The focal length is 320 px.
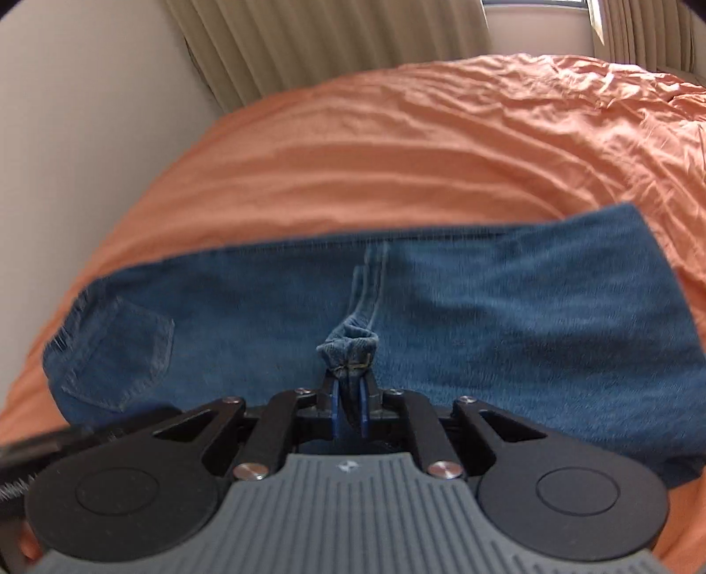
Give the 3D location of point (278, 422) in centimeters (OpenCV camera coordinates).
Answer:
(-1.7, 3.1, 7.7)

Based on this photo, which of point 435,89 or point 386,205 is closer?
point 386,205

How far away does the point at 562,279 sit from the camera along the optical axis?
21.9 centimetres

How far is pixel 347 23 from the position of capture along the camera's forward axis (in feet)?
3.63

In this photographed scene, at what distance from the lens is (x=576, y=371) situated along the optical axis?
17.2cm

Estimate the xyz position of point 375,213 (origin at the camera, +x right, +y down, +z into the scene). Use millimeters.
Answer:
(28, -87, 335)

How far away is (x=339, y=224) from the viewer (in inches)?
13.28

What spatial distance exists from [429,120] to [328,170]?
0.19m

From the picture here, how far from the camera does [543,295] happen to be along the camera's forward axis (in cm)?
21.9

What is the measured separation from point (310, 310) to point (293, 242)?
87mm

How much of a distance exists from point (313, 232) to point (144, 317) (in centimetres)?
22.0

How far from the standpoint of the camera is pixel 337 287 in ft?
0.95

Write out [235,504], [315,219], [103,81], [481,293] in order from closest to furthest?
1. [235,504]
2. [481,293]
3. [315,219]
4. [103,81]

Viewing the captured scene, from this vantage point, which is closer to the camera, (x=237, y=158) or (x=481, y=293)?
(x=481, y=293)

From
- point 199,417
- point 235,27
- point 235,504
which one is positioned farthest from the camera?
point 235,27

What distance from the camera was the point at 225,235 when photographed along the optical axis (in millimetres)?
390

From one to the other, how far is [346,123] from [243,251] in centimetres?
34.3

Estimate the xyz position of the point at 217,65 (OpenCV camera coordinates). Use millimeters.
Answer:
(-701, -1240, 1355)

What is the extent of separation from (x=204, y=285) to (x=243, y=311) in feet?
0.24

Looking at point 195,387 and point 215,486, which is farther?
point 195,387

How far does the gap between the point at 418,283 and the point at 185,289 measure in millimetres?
256

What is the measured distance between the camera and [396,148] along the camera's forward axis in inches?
15.55

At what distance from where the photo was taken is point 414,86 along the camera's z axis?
58.7 centimetres
